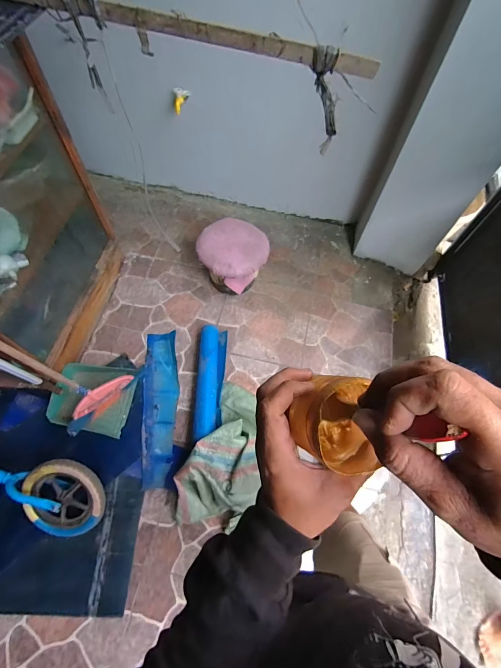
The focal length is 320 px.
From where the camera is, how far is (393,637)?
0.260 m

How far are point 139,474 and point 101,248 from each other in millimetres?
960

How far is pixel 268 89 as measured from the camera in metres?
1.505

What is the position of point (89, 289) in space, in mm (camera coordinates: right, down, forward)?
(-693, -193, 1361)

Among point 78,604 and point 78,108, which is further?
point 78,108

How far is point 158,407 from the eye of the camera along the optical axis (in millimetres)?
1303

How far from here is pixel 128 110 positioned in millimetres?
1688

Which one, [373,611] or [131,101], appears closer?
[373,611]

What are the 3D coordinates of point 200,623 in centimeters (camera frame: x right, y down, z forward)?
(-3.7, 21.6, 23.6)

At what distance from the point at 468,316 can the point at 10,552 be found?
6.166 feet

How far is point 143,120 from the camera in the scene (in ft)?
5.739

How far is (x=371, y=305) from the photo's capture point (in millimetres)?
1659

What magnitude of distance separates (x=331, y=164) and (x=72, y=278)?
1314mm

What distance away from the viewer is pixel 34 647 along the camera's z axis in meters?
0.989

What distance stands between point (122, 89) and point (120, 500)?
6.343 ft

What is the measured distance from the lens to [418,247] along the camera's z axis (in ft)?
5.364

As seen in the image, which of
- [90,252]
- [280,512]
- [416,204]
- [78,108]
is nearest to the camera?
[280,512]

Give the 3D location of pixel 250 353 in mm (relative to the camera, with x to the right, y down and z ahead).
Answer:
(-1, 89, 1437)

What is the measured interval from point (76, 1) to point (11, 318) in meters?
0.846

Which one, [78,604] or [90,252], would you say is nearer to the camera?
[78,604]

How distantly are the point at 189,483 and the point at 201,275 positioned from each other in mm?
974

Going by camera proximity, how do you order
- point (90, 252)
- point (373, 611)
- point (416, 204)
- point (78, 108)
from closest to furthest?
1. point (373, 611)
2. point (90, 252)
3. point (416, 204)
4. point (78, 108)

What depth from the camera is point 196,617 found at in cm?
24.1
